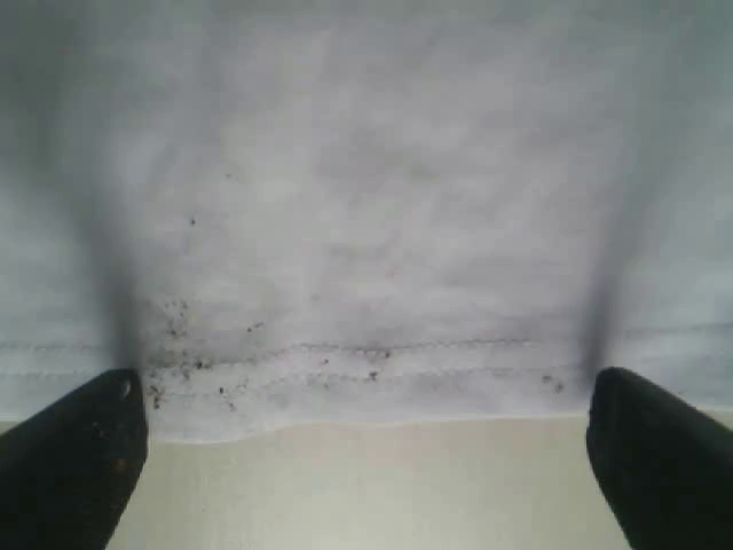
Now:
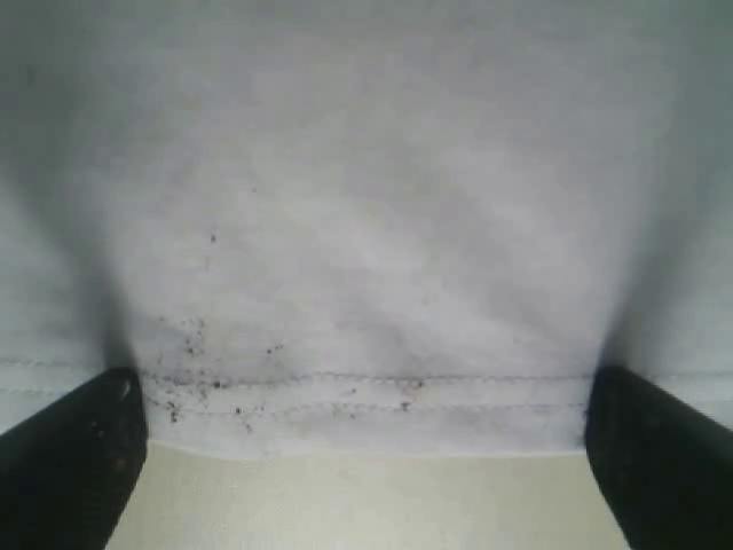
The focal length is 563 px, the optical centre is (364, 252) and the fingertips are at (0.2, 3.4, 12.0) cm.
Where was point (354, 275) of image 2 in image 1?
[329, 251]
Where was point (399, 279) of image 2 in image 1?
[373, 253]
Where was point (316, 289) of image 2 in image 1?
[292, 267]
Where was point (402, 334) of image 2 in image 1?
[375, 304]
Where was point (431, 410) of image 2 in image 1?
[397, 378]
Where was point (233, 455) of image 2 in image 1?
[216, 437]
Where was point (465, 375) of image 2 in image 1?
[430, 342]
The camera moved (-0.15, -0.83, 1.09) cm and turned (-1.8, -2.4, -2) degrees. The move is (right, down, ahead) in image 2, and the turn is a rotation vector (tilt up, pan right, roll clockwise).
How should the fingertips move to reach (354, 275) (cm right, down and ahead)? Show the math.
Match in image 1: (329, 251)
Lens distortion: small
Corrected for the turn = (329, 251) rotated by (1.8, 2.4, 2) degrees = (353, 233)
Parallax in y = 233 − 275 = -42 px
Pixels from centre = 233 − 252 = -19 px
Depth = (focal length × move down − pixels from centre × move ahead) ÷ parallax = (563 × (-0.83) − (-19) × 1.09) ÷ (-42) = (-467.29 − (-20.71)) ÷ (-42) = -446.58 ÷ (-42) = 10.6 cm
Right of the camera = (x − centre x) × depth ÷ focal length = (354 − 364) × 10.6 ÷ 563 = -0.2 cm
Down from the camera = (y − centre y) × depth ÷ focal length = (275 − 252) × 10.6 ÷ 563 = 0.4 cm
Offset = (right, down, depth) − fingertips = (-0.2, 0.4, 10.6) − (0.2, 3.4, 12.0) = (-0.4, -3.0, -1.4) cm
Would closing now pinch that exact spot? no
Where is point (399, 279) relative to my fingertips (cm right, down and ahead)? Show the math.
Match in image 1: (373, 253)
Lens distortion: small
Corrected for the turn = (373, 253) rotated by (1.8, 2.4, 2) degrees = (397, 236)
Parallax in y = 236 − 279 = -43 px
Pixels from centre = 236 − 252 = -16 px
Depth = (focal length × move down − pixels from centre × move ahead) ÷ parallax = (563 × (-0.83) − (-16) × 1.09) ÷ (-43) = (-467.29 − (-17.44)) ÷ (-43) = -449.85 ÷ (-43) = 10.5 cm
Right of the camera = (x − centre x) × depth ÷ focal length = (399 − 364) × 10.5 ÷ 563 = 0.7 cm
Down from the camera = (y − centre y) × depth ÷ focal length = (279 − 252) × 10.5 ÷ 563 = 0.5 cm
Offset = (right, down, depth) − fingertips = (0.7, 0.5, 10.5) − (0.2, 3.4, 12.0) = (0.5, -2.9, -1.5) cm
Would closing now pinch that exact spot? no
